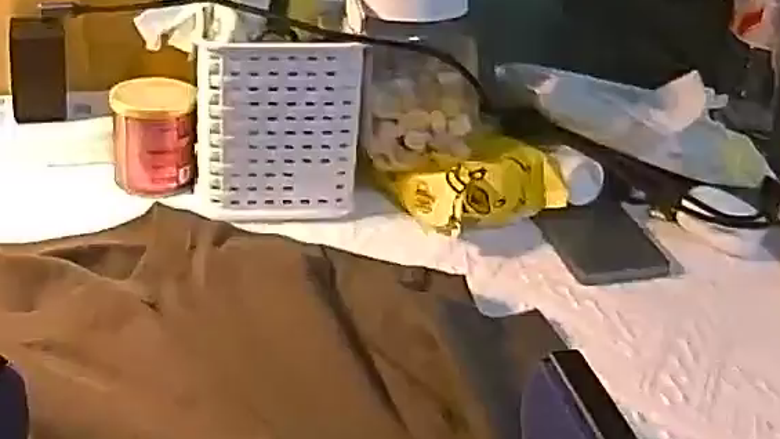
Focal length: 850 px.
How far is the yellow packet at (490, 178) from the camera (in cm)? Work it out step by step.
Physical size ≈ 9.9 cm
Edge pixels: (401, 206), (550, 160)
Size in pixels = √((550 - 401)² + (206 - 160)²) = 156 px
Distance from the camera = focal length · physical size / size in pixels = 850 · 9.9 / 156 = 53.9 cm
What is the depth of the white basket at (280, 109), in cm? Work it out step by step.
Physical size ≈ 9.6 cm
Edge pixels: (198, 130), (360, 132)
Size in pixels = √((360 - 198)² + (132 - 130)²) = 162 px
Distance from the camera = focal length · physical size / size in pixels = 850 · 9.6 / 162 = 50.4 cm
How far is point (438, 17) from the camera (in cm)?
48.8
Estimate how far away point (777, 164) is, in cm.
51.7
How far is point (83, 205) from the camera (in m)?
0.532
